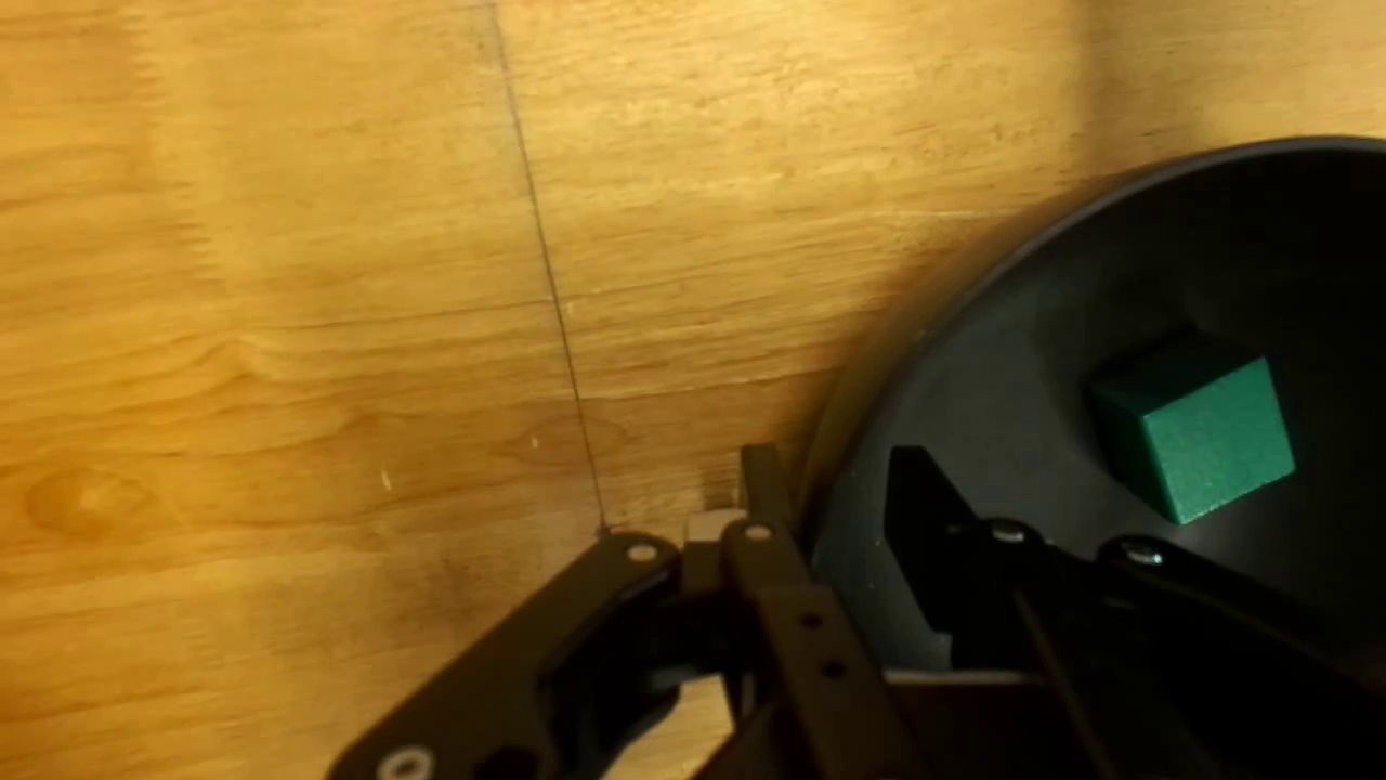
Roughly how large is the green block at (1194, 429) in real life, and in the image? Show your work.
True size: about 4.1 cm
Edge pixels: (1155, 339), (1227, 504)
Apparent size = sqrt((1227 - 1155)^2 + (504 - 339)^2) = 180 px
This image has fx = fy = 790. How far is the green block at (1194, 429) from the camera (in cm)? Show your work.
Distance = focal length * true size / apparent size = 790 * 4.1 / 180 = 18.0 cm
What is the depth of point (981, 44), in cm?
18.2
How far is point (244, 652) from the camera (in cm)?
19.8
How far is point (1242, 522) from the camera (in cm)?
20.4
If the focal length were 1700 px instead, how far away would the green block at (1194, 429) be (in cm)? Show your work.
Distance = focal length * true size / apparent size = 1700 * 4.1 / 180 = 38.7 cm
